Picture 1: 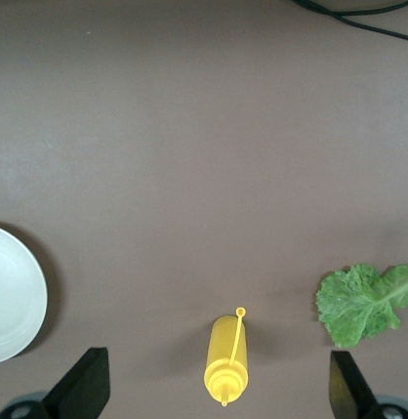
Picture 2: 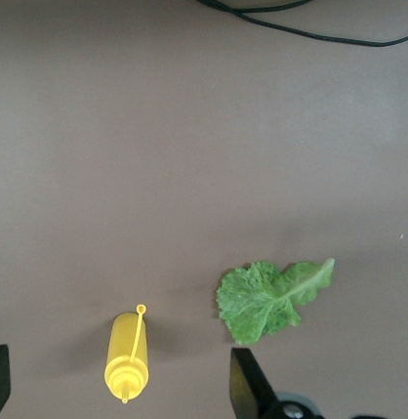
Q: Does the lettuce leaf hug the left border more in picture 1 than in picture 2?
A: no
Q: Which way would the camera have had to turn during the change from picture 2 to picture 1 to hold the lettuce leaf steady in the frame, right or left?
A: right
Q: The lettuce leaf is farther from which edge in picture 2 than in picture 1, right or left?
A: right
